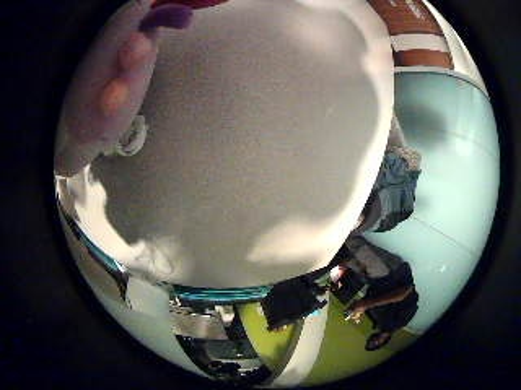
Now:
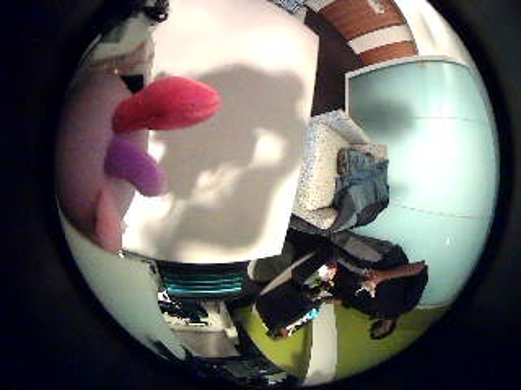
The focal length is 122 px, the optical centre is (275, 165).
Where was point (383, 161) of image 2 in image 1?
[415, 170]
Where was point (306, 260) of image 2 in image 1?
hidden
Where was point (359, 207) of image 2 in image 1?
[384, 212]
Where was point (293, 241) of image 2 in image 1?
hidden
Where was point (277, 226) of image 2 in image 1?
[340, 239]
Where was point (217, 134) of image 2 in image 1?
[316, 95]
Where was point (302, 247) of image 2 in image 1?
hidden
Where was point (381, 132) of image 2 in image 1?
[414, 138]
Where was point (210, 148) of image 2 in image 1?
[304, 119]
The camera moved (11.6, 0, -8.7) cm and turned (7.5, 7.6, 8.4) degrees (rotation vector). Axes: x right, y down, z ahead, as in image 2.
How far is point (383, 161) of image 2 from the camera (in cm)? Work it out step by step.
Match in image 1: (415, 170)
Lens distortion: too large to triangulate
Estimated depth ≈ 86.1 cm
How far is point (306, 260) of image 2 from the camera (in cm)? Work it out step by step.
Match in image 1: hidden, so can't triangulate
Estimated depth ≈ 78.2 cm
